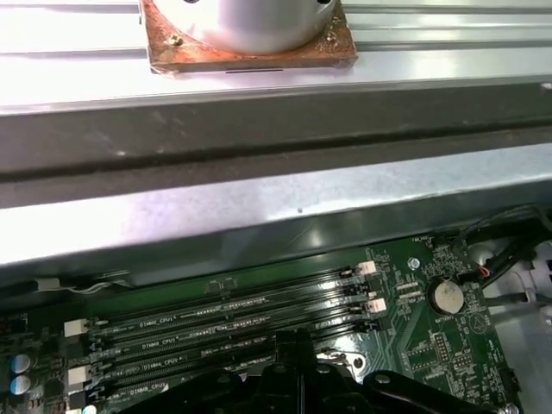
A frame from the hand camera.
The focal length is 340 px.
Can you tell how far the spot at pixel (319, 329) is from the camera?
188 mm
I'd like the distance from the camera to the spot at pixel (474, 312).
213 mm
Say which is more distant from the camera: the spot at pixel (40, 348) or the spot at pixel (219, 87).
The spot at pixel (219, 87)
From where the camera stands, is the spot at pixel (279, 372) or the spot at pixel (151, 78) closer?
The spot at pixel (279, 372)
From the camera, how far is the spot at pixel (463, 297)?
214 mm
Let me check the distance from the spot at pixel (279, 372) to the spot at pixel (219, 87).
199 mm
